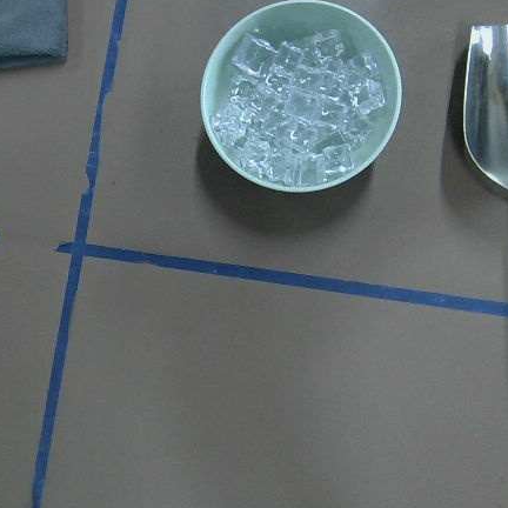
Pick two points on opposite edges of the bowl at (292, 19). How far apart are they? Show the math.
Physical span: about 13.5 cm
Edges: (201, 95), (401, 95)
Apparent span = 401 - 201 = 200 px
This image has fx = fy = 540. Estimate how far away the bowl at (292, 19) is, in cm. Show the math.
Depth = focal length * physical span / apparent span = 540 * 13.5 / 200 = 36.5 cm
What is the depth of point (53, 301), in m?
0.44
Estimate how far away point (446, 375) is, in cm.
39.5
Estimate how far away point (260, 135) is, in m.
0.39
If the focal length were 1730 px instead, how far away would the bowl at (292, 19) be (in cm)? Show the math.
Depth = focal length * physical span / apparent span = 1730 * 13.5 / 200 = 116.8 cm
